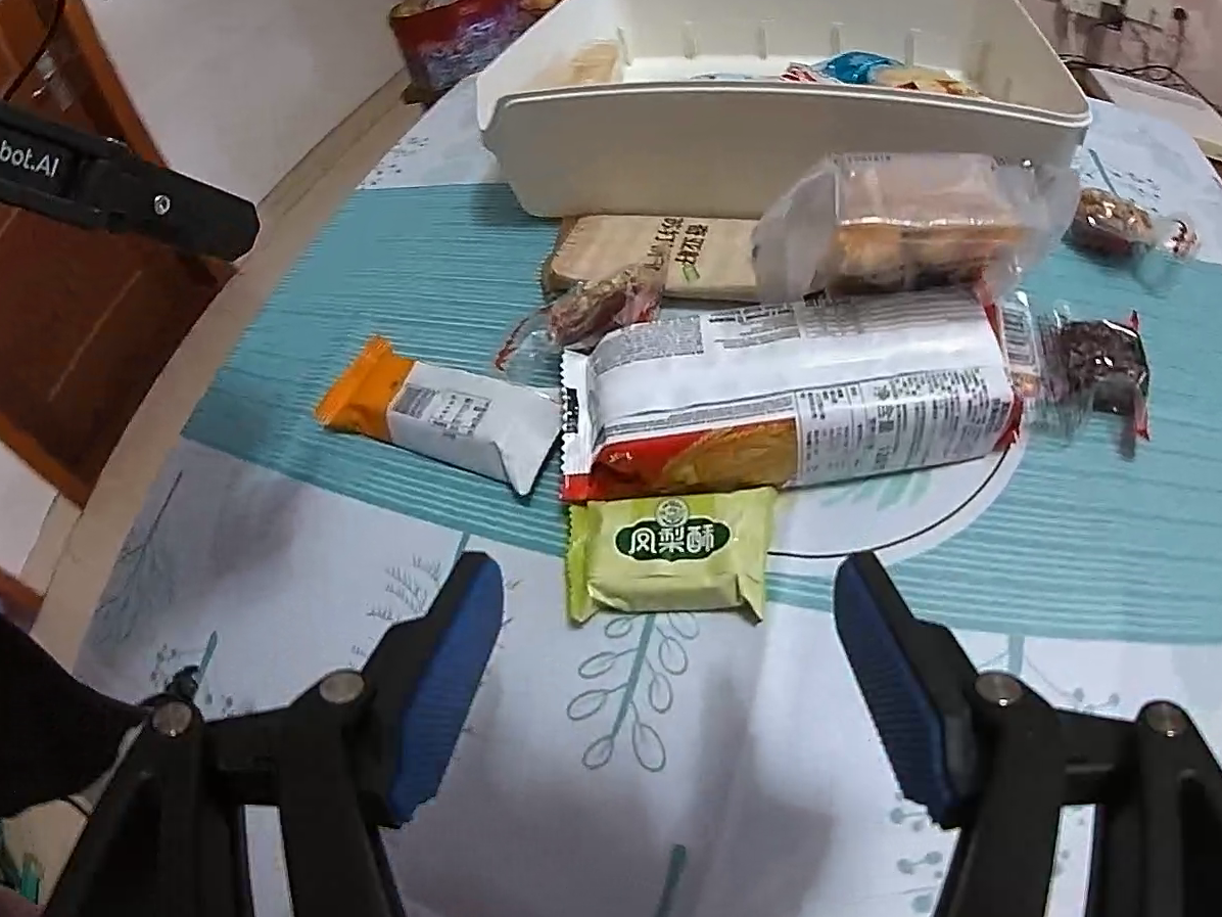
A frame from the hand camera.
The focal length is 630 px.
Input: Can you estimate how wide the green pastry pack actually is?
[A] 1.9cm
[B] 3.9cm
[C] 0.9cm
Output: [B]
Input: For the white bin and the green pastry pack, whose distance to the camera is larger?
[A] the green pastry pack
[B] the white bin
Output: [B]
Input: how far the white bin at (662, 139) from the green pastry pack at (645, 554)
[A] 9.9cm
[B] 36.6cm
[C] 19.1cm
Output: [C]
